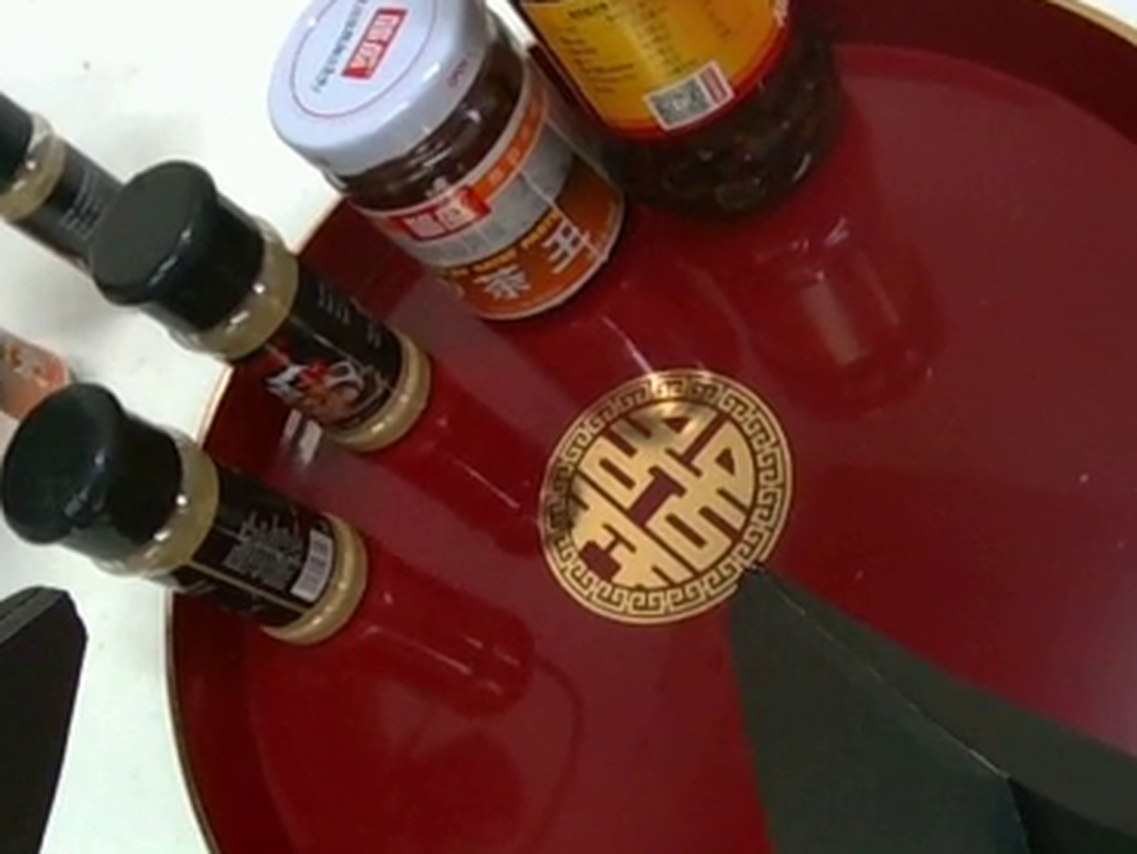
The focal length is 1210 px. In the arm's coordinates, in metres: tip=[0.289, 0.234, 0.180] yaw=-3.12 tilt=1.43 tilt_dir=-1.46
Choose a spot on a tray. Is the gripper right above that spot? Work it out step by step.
Tray: pixel (1027, 394)
Going straight down, the gripper lands at: (808, 841)
Offset right in the image ≈ 0.067 m
Offset up in the image ≈ 0.091 m
Image right, in the arm's axes = (cos(yaw), sin(yaw)) = (cos(-3.12), sin(-3.12)) = (-1.000, -0.022)
Image up, in the arm's axes = (-sin(yaw), cos(yaw)) = (0.022, -1.000)
Move = offset right * image right + offset up * image up = 0.067 * (-1.000, -0.022) + 0.091 * (0.022, -1.000) = (-0.065, -0.092) m
Goal = tip + move = (0.289, 0.234) + (-0.065, -0.092) = (0.224, 0.142) m
Distance to move = sqrt((-0.065)^2 + (-0.092)^2) = 0.113 m
Lined up (within 0.02 m)? 0.113 >= 0.02, so no
